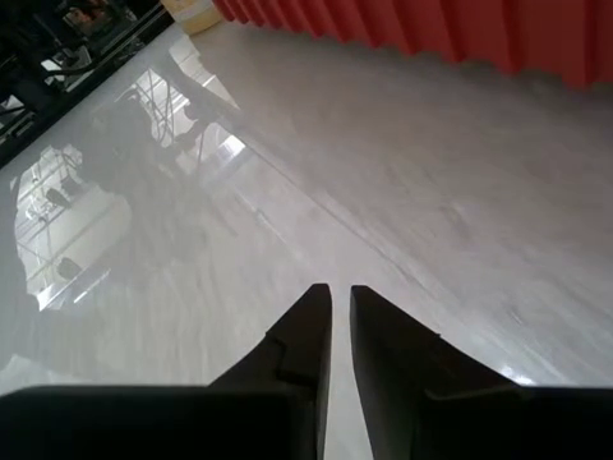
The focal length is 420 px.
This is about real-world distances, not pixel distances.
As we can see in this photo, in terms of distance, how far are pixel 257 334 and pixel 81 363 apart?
4.98 inches

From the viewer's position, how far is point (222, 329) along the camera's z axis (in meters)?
0.22

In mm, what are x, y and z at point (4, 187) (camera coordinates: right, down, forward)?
(-384, -55, 512)

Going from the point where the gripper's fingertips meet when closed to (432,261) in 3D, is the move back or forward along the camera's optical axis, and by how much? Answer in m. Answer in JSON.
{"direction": "forward", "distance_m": 0.083}

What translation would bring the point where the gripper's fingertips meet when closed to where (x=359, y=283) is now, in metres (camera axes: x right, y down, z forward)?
(0.017, 0.007, 0.091)

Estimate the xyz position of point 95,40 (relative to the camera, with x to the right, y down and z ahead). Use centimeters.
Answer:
(-34.4, -30.9, 66.0)

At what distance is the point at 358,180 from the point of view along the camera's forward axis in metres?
0.25

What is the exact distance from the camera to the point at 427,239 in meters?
0.20

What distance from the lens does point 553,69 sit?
0.18m

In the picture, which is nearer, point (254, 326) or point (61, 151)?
point (254, 326)

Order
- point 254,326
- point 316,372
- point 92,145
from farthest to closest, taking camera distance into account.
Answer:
point 92,145, point 254,326, point 316,372

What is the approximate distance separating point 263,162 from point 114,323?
0.15 m

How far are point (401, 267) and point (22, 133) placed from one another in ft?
1.94

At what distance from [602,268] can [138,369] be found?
227 mm

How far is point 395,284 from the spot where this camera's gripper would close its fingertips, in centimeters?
8.9

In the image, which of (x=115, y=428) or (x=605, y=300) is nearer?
(x=115, y=428)

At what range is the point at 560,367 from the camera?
0.14 metres

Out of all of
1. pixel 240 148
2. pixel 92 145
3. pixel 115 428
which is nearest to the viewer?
pixel 115 428

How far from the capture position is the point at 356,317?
0.308ft

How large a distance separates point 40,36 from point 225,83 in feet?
1.08

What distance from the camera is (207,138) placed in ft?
1.15

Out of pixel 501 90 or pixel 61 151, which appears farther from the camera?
pixel 61 151

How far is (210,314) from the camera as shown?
0.23 meters

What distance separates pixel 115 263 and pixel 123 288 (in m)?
0.03

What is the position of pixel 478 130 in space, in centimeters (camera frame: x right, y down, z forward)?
(9.4, -5.4, 22.8)

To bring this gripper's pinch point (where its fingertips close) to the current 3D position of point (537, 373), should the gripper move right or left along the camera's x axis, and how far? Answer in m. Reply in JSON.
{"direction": "right", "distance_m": 0.074}

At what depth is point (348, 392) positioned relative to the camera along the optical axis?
169 mm
